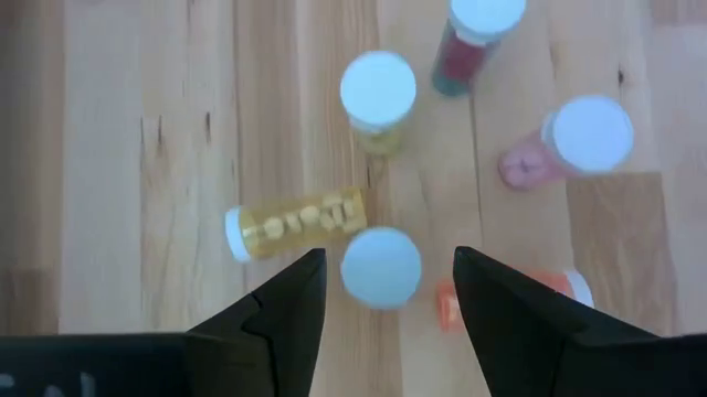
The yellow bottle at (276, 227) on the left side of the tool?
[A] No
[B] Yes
B
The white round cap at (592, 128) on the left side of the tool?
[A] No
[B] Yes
A
